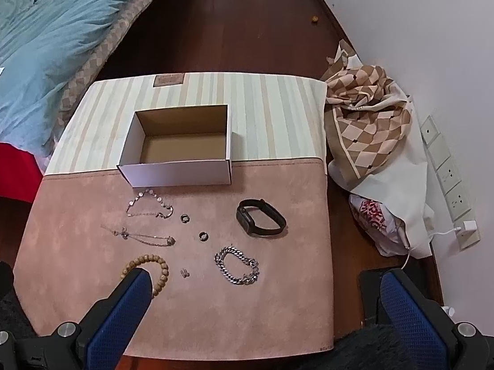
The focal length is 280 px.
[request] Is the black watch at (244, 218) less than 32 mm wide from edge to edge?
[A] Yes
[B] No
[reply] [B] No
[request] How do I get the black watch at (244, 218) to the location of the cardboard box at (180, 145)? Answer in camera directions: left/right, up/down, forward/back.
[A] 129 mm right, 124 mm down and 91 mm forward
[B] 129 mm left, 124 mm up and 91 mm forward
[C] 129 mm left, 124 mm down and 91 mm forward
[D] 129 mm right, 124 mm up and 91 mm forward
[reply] [B] 129 mm left, 124 mm up and 91 mm forward
